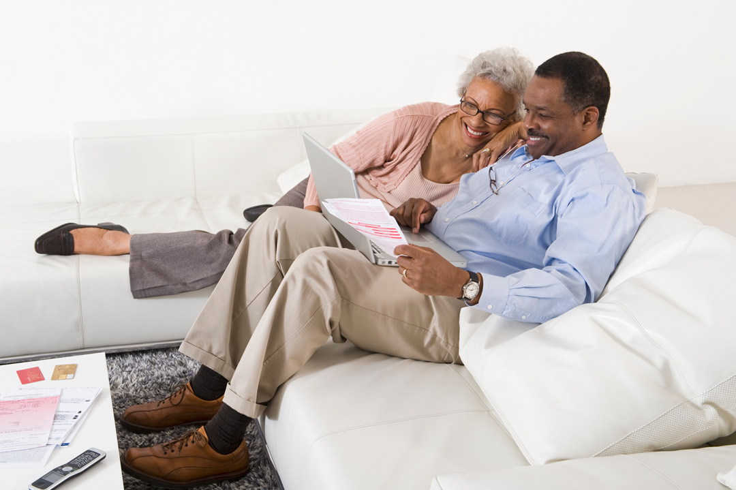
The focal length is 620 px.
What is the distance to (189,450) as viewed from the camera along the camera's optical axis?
1321 mm

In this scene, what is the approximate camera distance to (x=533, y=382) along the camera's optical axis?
1.02m

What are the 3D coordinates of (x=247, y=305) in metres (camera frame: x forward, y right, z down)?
(1.49, -0.29, 0.15)

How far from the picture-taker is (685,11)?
124 inches

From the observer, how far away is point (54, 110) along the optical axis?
117 inches

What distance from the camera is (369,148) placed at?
1.88m

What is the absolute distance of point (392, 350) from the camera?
137 centimetres

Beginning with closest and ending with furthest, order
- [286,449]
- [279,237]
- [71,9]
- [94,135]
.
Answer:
[286,449] < [279,237] < [94,135] < [71,9]

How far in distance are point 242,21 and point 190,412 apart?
7.16ft

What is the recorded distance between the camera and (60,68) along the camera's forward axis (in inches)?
116

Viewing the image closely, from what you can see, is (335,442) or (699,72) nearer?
(335,442)

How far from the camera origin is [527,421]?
0.99 m

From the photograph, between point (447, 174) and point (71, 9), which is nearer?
point (447, 174)

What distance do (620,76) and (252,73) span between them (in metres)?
1.93

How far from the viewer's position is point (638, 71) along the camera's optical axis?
10.6 ft

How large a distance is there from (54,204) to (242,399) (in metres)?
1.50

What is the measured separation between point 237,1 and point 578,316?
2561 millimetres

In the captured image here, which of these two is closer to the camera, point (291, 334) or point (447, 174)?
point (291, 334)

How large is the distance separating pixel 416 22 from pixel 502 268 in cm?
218

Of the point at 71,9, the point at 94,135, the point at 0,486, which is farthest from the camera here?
the point at 71,9

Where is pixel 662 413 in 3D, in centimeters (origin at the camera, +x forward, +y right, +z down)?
(94, 45, 26)

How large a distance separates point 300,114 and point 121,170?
0.74 metres

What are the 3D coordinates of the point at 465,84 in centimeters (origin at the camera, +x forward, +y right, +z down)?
(180, 28, -47)
